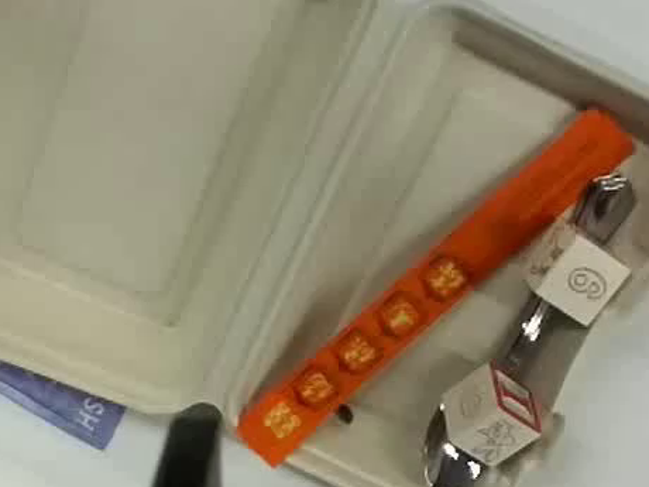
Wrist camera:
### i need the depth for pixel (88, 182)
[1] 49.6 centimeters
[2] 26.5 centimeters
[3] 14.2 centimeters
1

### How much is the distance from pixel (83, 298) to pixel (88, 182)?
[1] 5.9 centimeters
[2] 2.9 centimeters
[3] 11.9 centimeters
1

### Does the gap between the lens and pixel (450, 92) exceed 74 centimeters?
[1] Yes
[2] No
2

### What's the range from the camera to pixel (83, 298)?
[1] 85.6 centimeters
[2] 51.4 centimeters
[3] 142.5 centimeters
2

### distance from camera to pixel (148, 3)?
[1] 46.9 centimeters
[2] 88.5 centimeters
1

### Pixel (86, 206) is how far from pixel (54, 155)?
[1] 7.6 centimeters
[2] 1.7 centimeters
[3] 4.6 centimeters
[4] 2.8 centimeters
4

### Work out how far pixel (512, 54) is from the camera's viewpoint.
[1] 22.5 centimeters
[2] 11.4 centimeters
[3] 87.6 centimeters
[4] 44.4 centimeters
4

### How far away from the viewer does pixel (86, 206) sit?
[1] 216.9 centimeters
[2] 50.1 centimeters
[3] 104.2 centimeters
2

